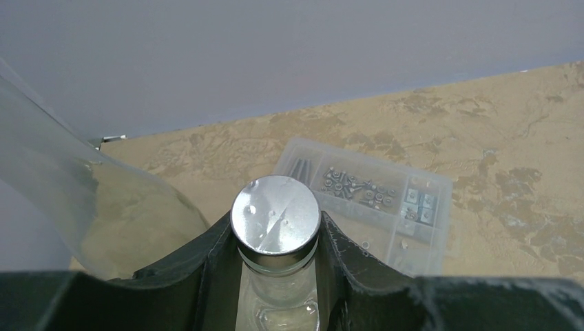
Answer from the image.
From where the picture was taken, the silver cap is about 4.3 inches away.
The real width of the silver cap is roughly 1.3 inches.
